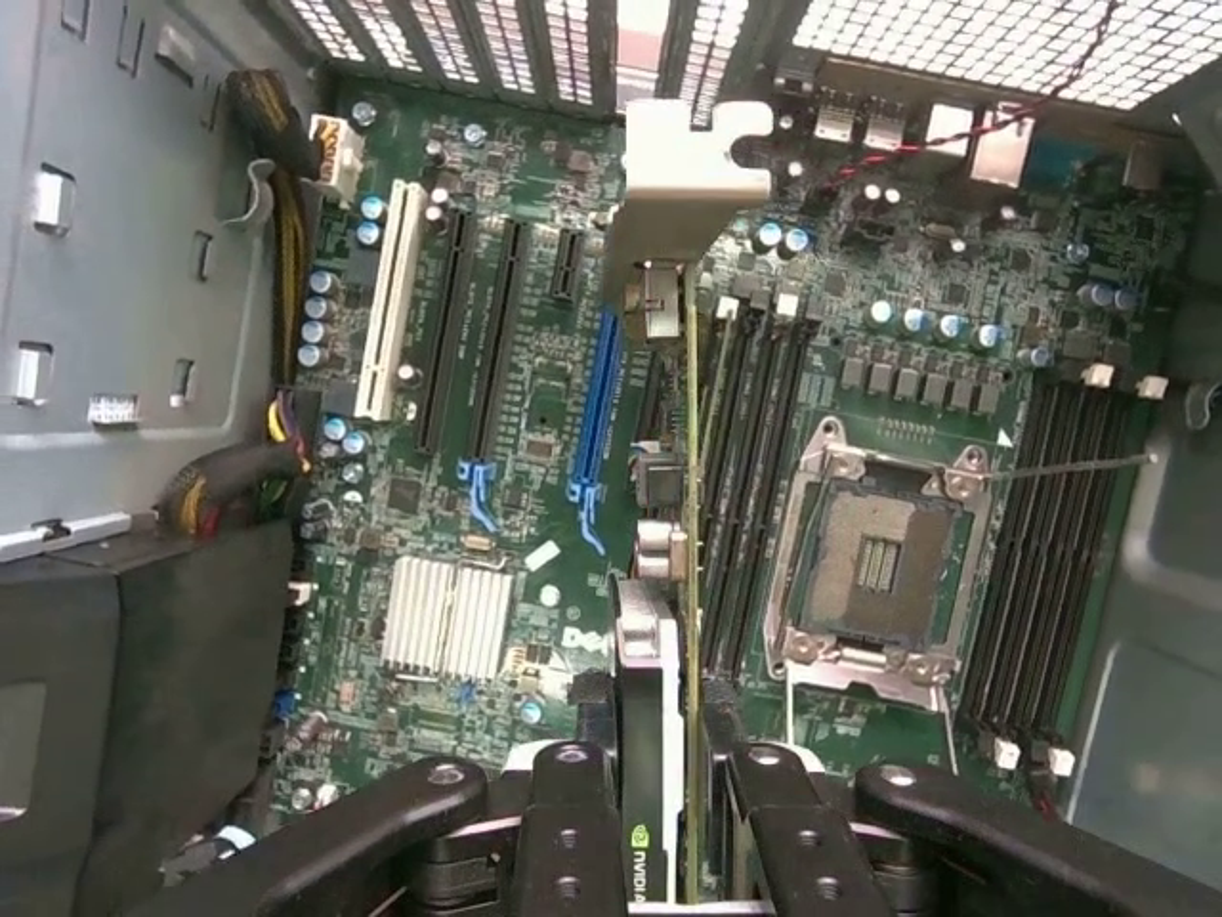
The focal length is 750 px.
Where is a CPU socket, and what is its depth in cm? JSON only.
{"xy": [881, 543], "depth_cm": 28.6}
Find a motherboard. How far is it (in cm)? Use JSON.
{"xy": [930, 339], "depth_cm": 28.1}
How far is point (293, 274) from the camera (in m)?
0.27
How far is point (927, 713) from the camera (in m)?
0.29
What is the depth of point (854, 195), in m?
0.28
